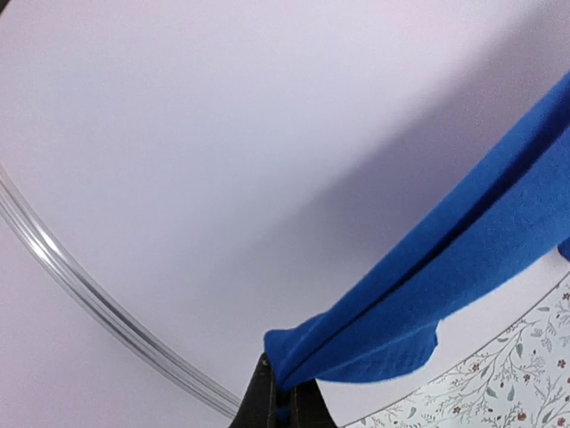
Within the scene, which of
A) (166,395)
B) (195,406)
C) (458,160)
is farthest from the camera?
(195,406)

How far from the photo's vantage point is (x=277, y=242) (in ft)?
1.200

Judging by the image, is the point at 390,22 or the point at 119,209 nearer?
the point at 390,22

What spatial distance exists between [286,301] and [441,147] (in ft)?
0.927

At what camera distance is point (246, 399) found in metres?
0.066

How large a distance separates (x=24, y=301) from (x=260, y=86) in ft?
1.259

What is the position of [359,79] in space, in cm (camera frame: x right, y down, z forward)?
(8.3, -14.0, 30.2)

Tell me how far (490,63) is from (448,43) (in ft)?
0.226

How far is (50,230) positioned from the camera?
0.342m

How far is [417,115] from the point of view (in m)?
0.317

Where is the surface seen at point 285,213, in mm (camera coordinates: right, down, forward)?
(3, 5, 353)

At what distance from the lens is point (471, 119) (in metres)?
0.319

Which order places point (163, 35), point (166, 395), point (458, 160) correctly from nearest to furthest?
point (163, 35) → point (458, 160) → point (166, 395)

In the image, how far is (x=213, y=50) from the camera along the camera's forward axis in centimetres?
28.6

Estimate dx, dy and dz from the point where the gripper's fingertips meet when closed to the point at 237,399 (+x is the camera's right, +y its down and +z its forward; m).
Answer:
(-0.082, 0.288, 0.377)

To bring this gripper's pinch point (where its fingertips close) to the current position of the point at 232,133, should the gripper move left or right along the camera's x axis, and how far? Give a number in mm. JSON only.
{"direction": "left", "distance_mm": 54}

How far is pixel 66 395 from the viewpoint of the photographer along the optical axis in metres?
0.245

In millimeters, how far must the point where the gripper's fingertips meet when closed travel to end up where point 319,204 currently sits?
268

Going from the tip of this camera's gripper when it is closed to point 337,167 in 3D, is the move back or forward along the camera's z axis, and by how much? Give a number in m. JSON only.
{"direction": "forward", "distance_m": 0.244}

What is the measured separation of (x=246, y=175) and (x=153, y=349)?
12.03 inches

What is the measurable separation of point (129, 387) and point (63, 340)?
0.113m

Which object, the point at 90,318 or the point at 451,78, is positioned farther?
the point at 90,318

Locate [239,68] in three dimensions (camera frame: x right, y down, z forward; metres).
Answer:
(-0.046, -0.148, 0.294)

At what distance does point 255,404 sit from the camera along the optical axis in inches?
2.49

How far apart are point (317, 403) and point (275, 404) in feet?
0.035

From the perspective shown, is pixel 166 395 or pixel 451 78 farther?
pixel 166 395

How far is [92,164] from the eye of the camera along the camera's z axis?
318mm
